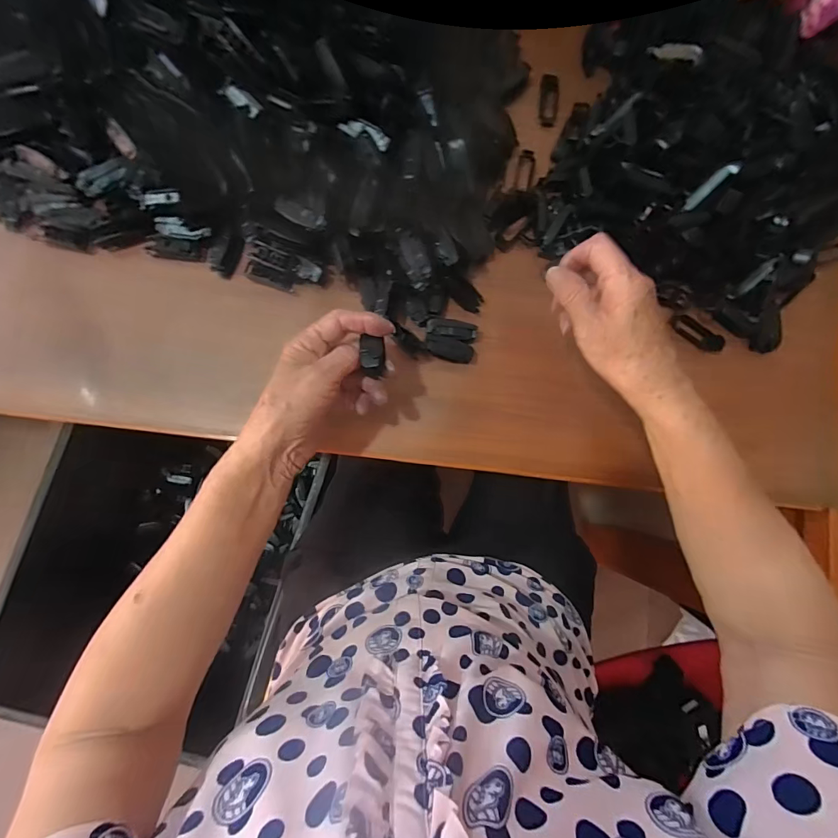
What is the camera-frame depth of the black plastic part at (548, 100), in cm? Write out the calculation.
Opposite edges: (550, 74), (546, 128)
Actual size parallel to the image plane ≈ 5.7 cm
Size in the image = √((550 − 546)² + (128 − 74)²) = 54 px
Focal length ≈ 400 px
Depth = focal length × actual size / size in the image = 400 × 5.7 / 54 = 42.2 cm
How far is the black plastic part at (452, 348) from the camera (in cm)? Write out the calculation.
Opposite edges: (424, 342), (474, 356)
Actual size parallel to the image plane ≈ 5.0 cm
Size in the image = √((474 − 424)² + (356 − 342)²) = 52 px
Depth = focal length × actual size / size in the image = 400 × 5.0 / 52 = 38.5 cm
